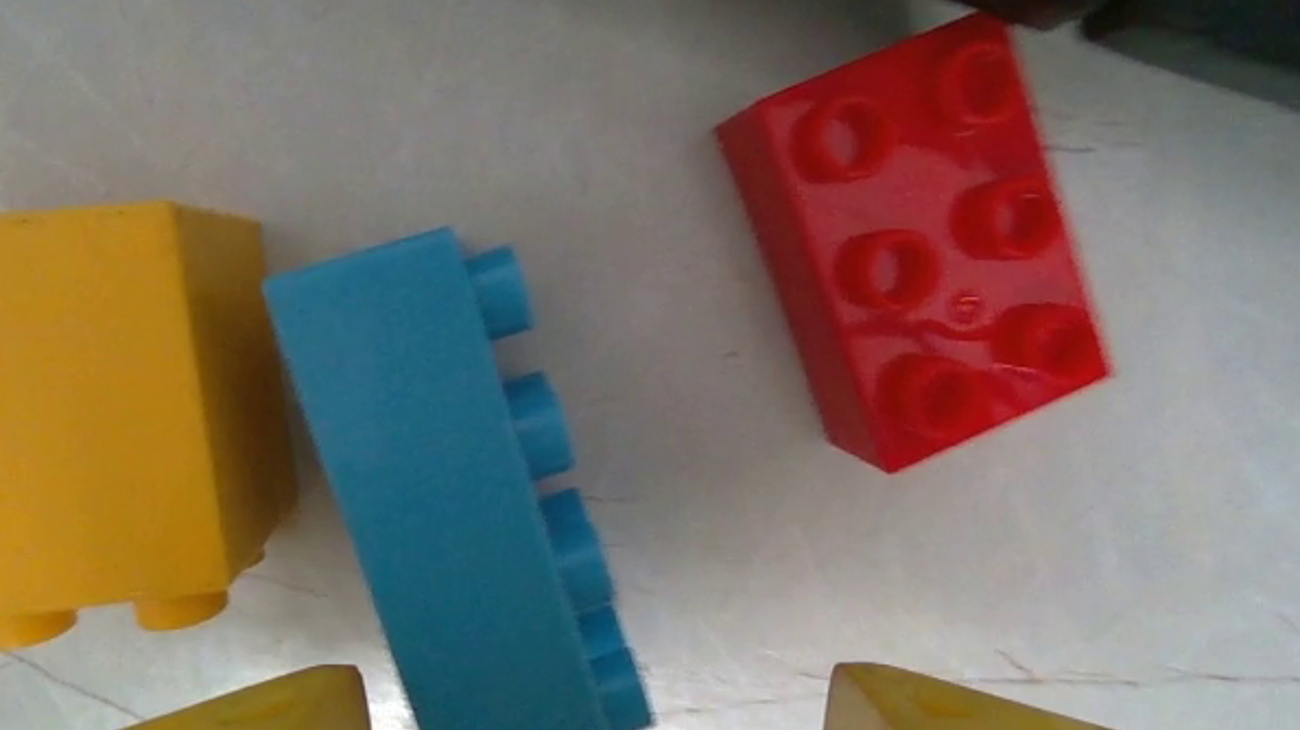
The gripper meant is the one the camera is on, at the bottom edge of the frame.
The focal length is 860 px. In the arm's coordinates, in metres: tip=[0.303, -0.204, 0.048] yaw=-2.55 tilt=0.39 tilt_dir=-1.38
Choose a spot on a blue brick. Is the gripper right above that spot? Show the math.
Blue brick: at (459, 538)
Spot straight below the gripper: (595, 712)
Offset right in the image ~ -0.014 m
Offset up in the image ~ 0.020 m
Image right, in the arm's axes = (cos(yaw), sin(yaw)) = (cos(-2.55), sin(-2.55)) = (-0.830, -0.558)
Image up, in the arm's axes = (-sin(yaw), cos(yaw)) = (0.558, -0.830)
Move = offset right * image right + offset up * image up = -0.014 * (-0.830, -0.558) + 0.020 * (0.558, -0.830) = (0.023, -0.009) m
Goal = tip + move = (0.303, -0.204) + (0.023, -0.009) = (0.326, -0.213) m
Distance to move = sqrt(0.023**2 + (-0.009)**2) = 0.025 m
Lined up (within 0.02 m)? 0.025 >= 0.02, so no
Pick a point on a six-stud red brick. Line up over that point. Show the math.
Six-stud red brick: at (912, 243)
Spot straight below the gripper: (595, 712)
Offset right in the image ~ 0.038 m
Offset up in the image ~ 0.051 m
Image right, in the arm's axes = (cos(yaw), sin(yaw)) = (cos(-2.55), sin(-2.55)) = (-0.830, -0.558)
Image up, in the arm's axes = (-sin(yaw), cos(yaw)) = (0.558, -0.830)
Move = offset right * image right + offset up * image up = 0.038 * (-0.830, -0.558) + 0.051 * (0.558, -0.830) = (-0.003, -0.064) m
Goal = tip + move = (0.303, -0.204) + (-0.003, -0.064) = (0.300, -0.268) m
Distance to move = sqrt((-0.003)**2 + (-0.064)**2) = 0.064 m
Lined up before the move (within 0.02 m)? 0.064 >= 0.02, so no
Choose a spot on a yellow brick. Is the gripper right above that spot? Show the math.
Yellow brick: at (55, 407)
Spot straight below the gripper: (595, 712)
Offset right in the image ~ -0.051 m
Offset up in the image ~ 0.035 m
Image right, in the arm's axes = (cos(yaw), sin(yaw)) = (cos(-2.55), sin(-2.55)) = (-0.830, -0.558)
Image up, in the arm's axes = (-sin(yaw), cos(yaw)) = (0.558, -0.830)
Move = offset right * image right + offset up * image up = -0.051 * (-0.830, -0.558) + 0.035 * (0.558, -0.830) = (0.062, -0.001) m
Goal = tip + move = (0.303, -0.204) + (0.062, -0.001) = (0.365, -0.205) m
Distance to move = sqrt(0.062**2 + (-0.001)**2) = 0.062 m
Lined up (within 0.02 m)? 0.062 >= 0.02, so no
